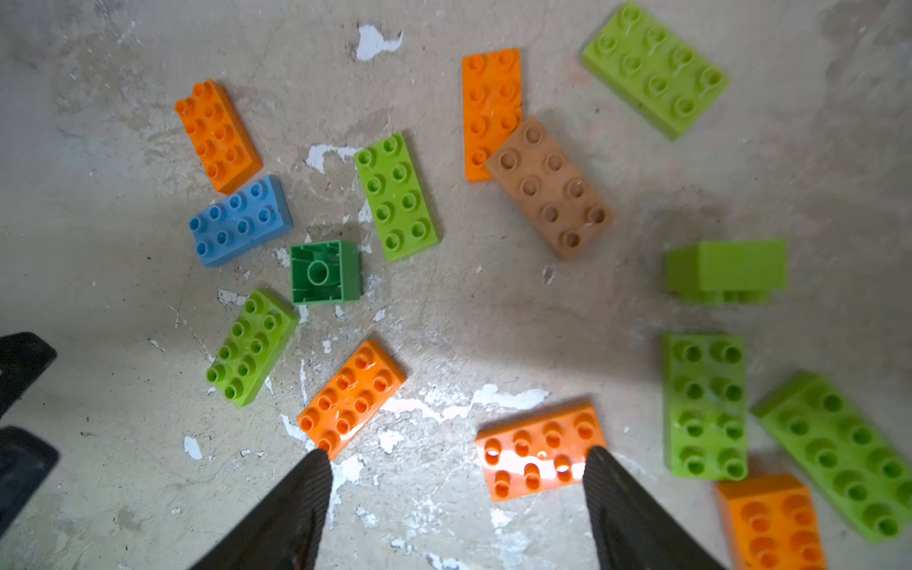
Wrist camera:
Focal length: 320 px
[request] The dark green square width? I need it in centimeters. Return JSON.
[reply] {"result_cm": 4}
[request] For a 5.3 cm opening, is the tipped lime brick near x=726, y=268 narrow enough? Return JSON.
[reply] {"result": true}
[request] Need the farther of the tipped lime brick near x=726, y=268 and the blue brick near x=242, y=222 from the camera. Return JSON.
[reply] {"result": "blue brick"}
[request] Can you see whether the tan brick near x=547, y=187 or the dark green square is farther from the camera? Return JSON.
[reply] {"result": "dark green square"}
